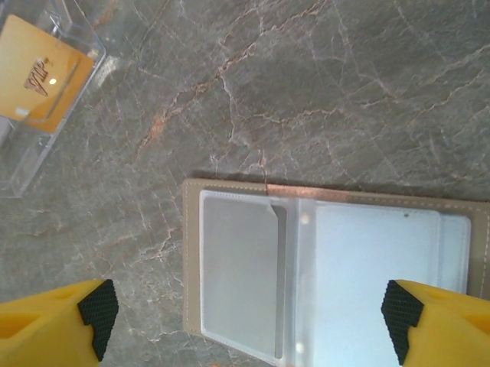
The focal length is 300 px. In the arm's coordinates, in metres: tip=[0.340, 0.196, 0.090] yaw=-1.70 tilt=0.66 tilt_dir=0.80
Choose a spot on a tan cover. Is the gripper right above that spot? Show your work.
Tan cover: at (475, 210)
Where the gripper would land: (317, 242)
Error right in the picture ≈ 0.064 m
Error up in the picture ≈ 0.020 m
Picture right, in the arm's axes = (cos(yaw), sin(yaw)) = (cos(-1.70), sin(-1.70)) = (-0.129, -0.992)
Picture up, in the arm's axes = (-sin(yaw), cos(yaw)) = (0.992, -0.129)
Move = error right × picture right + error up × picture up = 0.064 × (-0.129, -0.992) + 0.020 × (0.992, -0.129) = (0.012, -0.066) m
Target = tip + move = (0.340, 0.196) + (0.012, -0.066) = (0.352, 0.130) m
Distance to move = √(0.012² + (-0.066)²) = 0.067 m
Lined up (within 0.02 m)? 0.067 ≥ 0.02, so no
